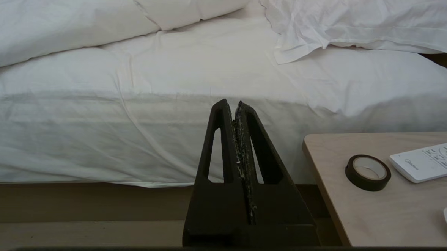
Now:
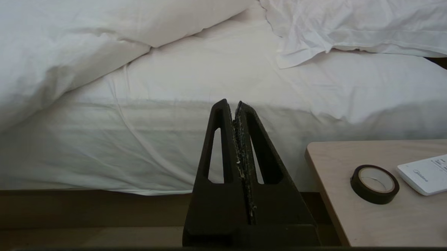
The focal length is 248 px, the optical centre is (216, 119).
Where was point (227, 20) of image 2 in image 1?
[227, 17]
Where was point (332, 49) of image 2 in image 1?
[329, 45]
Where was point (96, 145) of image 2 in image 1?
[100, 138]
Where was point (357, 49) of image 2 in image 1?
[353, 45]
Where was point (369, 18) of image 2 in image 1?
[365, 15]
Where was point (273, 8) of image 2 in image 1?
[272, 6]
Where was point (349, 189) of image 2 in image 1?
[343, 177]
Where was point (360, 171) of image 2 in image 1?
[354, 161]
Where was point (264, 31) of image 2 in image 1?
[263, 28]
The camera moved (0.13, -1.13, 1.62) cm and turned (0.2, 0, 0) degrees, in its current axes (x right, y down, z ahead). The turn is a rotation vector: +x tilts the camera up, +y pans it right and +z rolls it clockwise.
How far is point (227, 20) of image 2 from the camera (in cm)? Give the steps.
Same point in image 1: (227, 17)
Lens distortion: small
Without the rotation = (227, 17) rotated by (-0.2, 0, 0) degrees = (227, 18)
Shift in y = 18 − 20 = -2 px, too small to triangulate
Depth by eye ≈ 72.8 cm
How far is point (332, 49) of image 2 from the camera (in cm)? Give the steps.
Same point in image 1: (329, 45)
Lens distortion: small
Without the rotation = (329, 45) rotated by (-0.2, 0, 0) degrees = (329, 46)
Shift in x = 329 − 332 = -3 px, too small to triangulate
Depth by eye ≈ 52.2 cm
